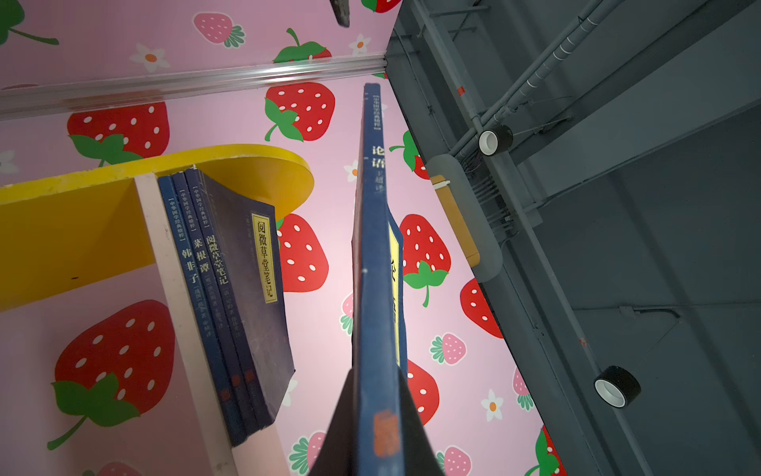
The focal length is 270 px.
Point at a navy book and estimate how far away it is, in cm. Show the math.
Location: (236, 432)
Edges: (162, 177), (240, 443)
Apparent size = √((240 − 162)² + (443 − 177)²) = 277 px
True size ≈ 18.1 cm
Distance from the camera = focal length × true size ÷ apparent size = 270 × 18.1 ÷ 277 = 17.6 cm
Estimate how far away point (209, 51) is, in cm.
57.6
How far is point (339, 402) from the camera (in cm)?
7.6
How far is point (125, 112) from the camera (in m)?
0.568
